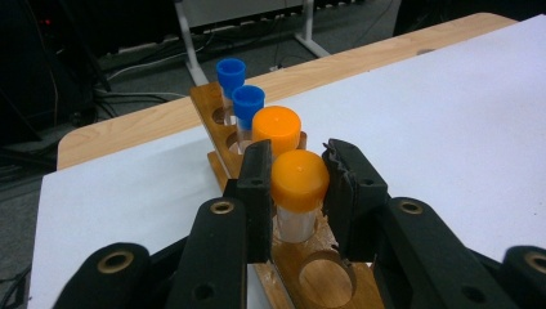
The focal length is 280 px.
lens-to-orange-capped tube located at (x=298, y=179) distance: 0.084 m
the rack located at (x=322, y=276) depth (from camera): 0.106 m
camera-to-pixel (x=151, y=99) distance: 1.467 m
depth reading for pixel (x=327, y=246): 0.104 m
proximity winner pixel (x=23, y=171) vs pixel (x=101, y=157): Pixel (x=101, y=157)
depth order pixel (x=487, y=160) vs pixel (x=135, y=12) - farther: Pixel (x=135, y=12)
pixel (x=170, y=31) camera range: 1.887 m
